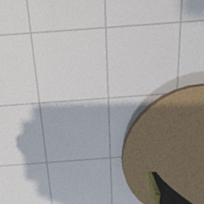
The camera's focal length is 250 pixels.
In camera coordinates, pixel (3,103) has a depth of 5.8 inches.
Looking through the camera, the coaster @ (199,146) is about 6.7 inches away.
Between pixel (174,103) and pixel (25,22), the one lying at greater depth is pixel (174,103).
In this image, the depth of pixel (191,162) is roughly 6.8 inches.
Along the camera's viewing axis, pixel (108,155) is 6.7 inches out.
